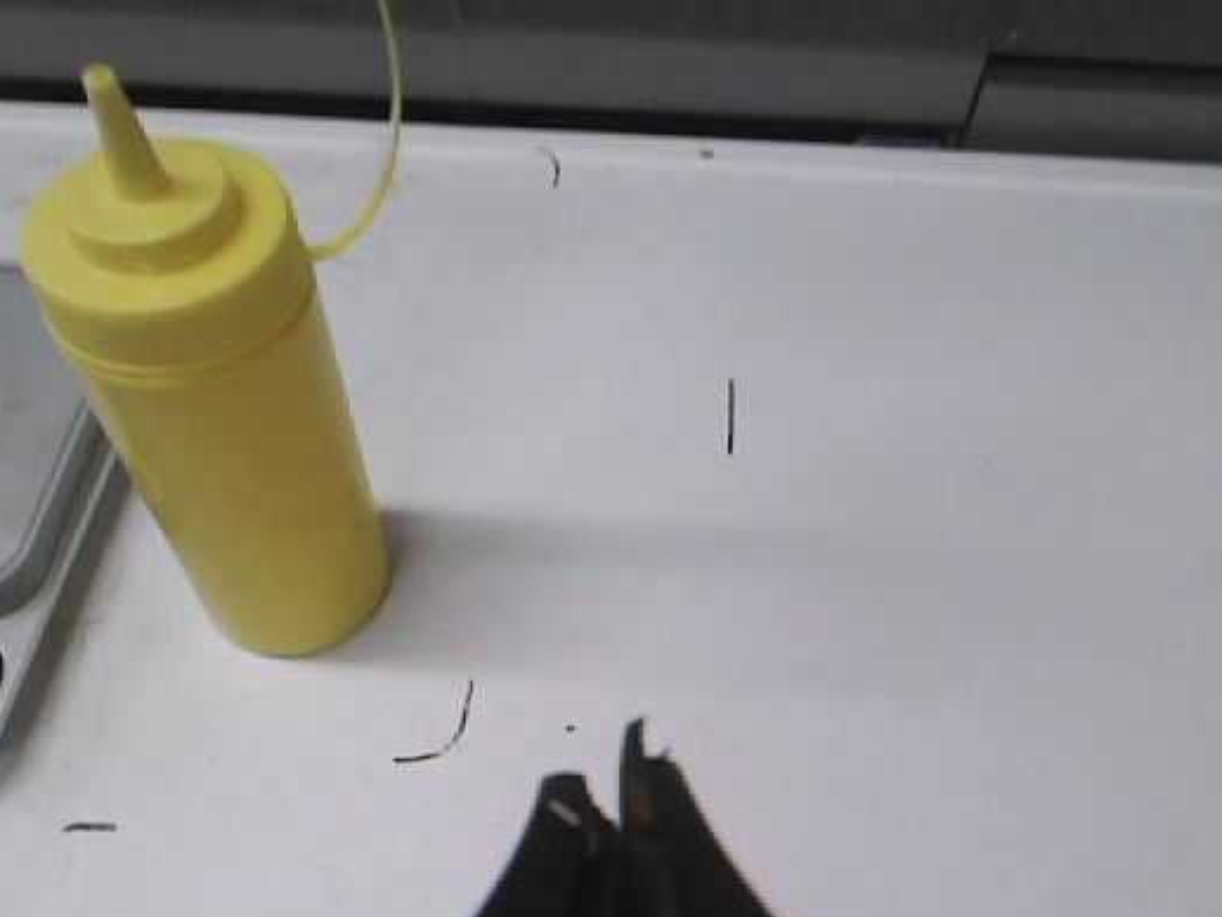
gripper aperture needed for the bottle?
I'd put it at 60 millimeters.
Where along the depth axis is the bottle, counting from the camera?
That's 256 millimeters.
